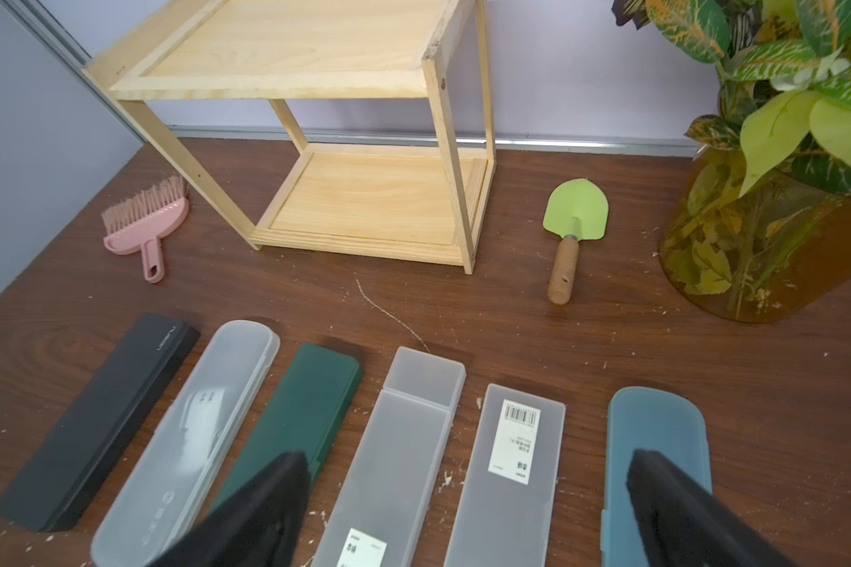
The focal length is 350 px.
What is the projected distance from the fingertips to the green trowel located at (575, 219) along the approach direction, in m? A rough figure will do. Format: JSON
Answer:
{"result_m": 0.35}
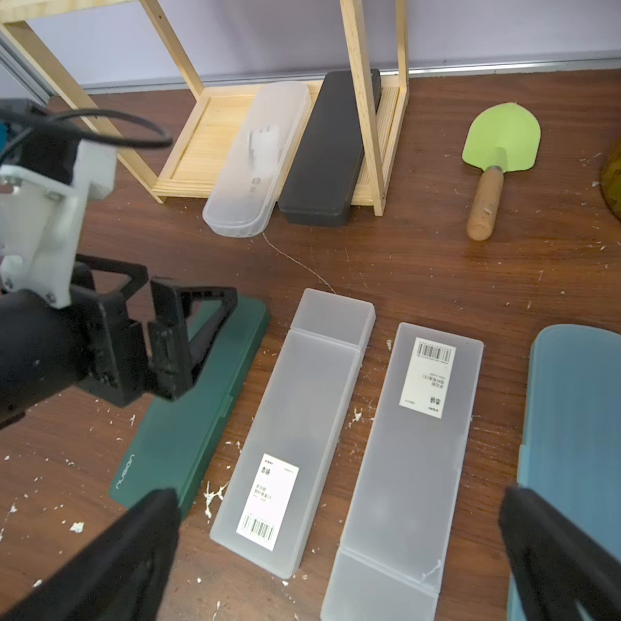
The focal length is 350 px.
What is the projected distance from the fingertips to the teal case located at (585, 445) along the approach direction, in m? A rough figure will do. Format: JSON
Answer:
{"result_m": 0.12}
